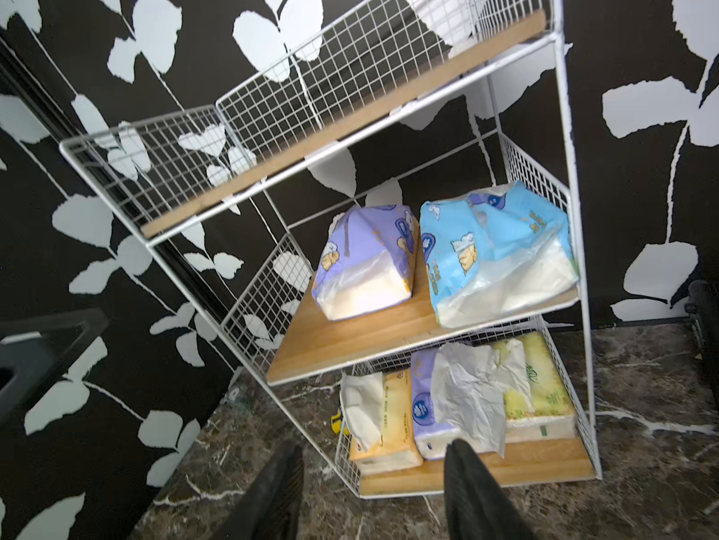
Would the lilac pack at pixel (x=366, y=267) make it through a 5 centimetres-wide passage? Answer: no
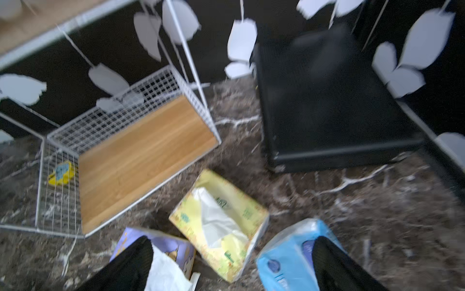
Would the tissue pack at pixel (x=218, y=217) make it through a 6.2 centimetres-wide passage? Answer: no
